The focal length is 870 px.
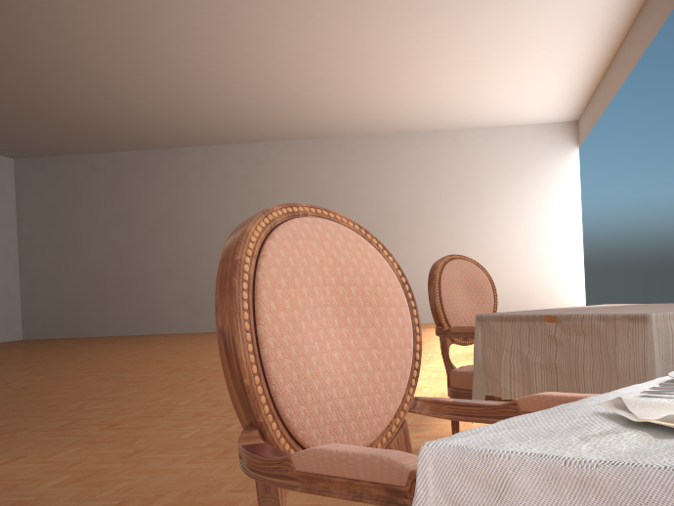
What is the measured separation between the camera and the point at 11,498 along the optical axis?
141 inches

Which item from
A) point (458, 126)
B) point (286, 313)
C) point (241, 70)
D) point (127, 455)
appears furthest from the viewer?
point (458, 126)

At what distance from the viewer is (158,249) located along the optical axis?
62.5 feet

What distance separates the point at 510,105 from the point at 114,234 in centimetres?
899

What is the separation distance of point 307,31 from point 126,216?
373 inches

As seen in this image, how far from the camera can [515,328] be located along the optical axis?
3.07m

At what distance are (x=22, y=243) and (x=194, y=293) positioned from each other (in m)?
4.07

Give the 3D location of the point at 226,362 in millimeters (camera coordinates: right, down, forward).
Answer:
(-147, 146, 1152)

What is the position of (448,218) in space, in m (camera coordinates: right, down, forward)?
(2.33, -0.72, 17.98)

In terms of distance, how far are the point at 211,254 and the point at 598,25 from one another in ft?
33.7

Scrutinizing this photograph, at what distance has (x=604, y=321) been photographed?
275 centimetres

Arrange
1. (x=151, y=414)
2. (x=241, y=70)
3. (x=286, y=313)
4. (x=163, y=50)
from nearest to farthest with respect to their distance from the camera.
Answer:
(x=286, y=313), (x=151, y=414), (x=163, y=50), (x=241, y=70)

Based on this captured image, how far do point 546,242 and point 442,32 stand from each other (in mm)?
7582

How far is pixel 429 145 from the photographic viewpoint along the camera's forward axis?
59.4 ft

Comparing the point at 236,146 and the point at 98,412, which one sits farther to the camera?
the point at 236,146

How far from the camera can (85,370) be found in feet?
32.9

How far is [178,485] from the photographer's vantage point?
12.0 ft

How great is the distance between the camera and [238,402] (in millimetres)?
1155

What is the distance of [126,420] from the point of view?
5726 mm

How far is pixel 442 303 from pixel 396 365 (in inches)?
96.7

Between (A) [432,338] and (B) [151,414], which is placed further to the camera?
(A) [432,338]

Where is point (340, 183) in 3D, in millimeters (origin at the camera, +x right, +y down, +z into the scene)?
(79, -1467, 18394)

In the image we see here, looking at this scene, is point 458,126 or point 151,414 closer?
point 151,414
